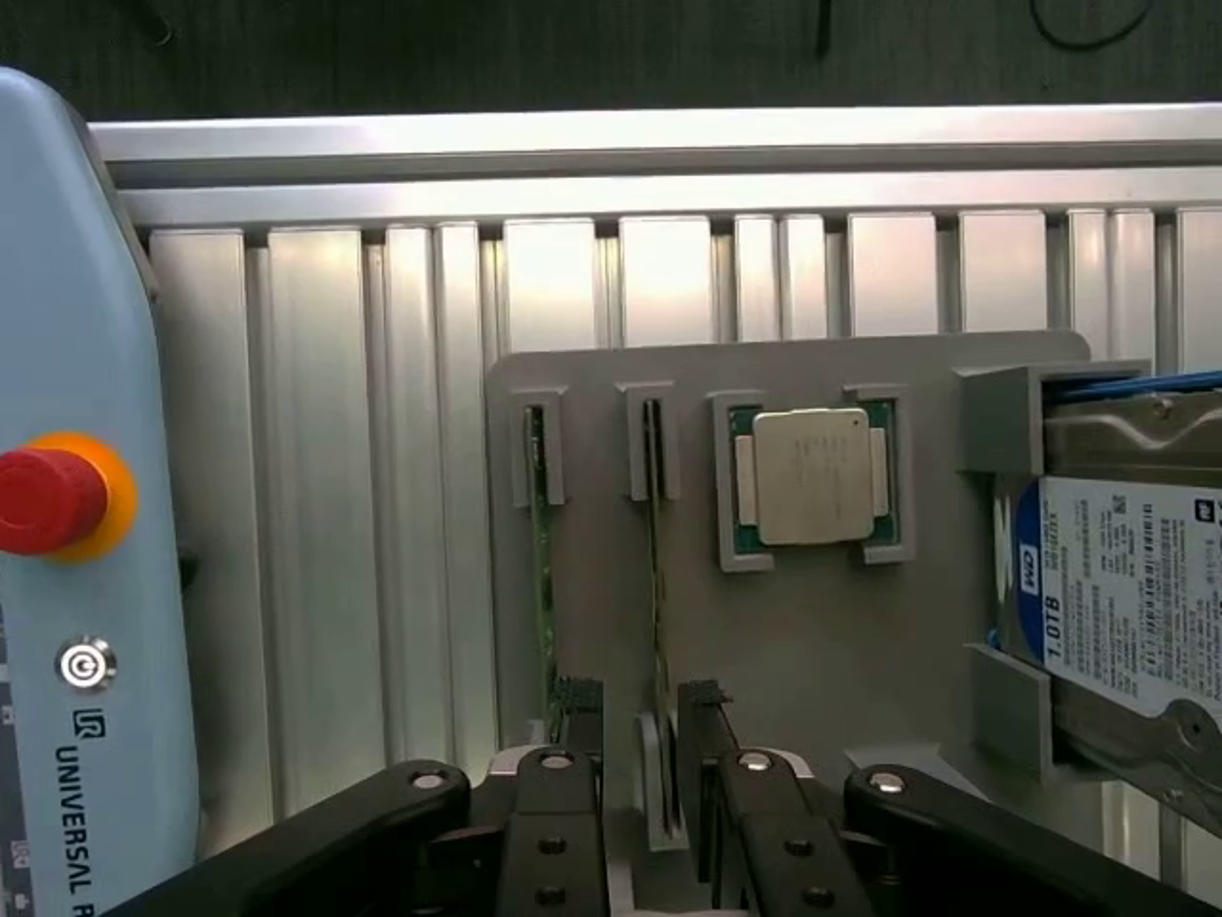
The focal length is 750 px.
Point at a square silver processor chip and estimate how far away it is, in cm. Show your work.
Pixel: (812, 453)
Edges: (810, 409), (817, 543)
Span in the image = √((817 - 810)² + (543 - 409)²) = 134 px
True span ≈ 4.3 cm
Distance from the camera = focal length · true span / span in the image = 750 · 4.3 / 134 = 24.1 cm
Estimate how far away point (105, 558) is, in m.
0.217
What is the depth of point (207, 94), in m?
1.081
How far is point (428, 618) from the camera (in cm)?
26.0
